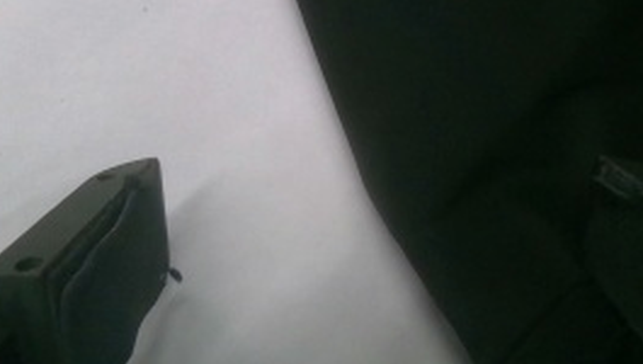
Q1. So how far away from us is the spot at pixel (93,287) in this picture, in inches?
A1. It's roughly 2.6 inches from the lens.

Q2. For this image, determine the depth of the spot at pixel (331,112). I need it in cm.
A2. I'd say 12.2 centimeters.

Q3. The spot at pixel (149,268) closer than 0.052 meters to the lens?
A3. No

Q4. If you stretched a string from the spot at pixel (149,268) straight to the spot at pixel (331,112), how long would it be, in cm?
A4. Approximately 5.6 centimeters.

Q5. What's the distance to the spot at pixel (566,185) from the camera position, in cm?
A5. Roughly 10.4 centimeters from the viewpoint.

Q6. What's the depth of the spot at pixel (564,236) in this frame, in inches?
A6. Depth: 3.9 inches.

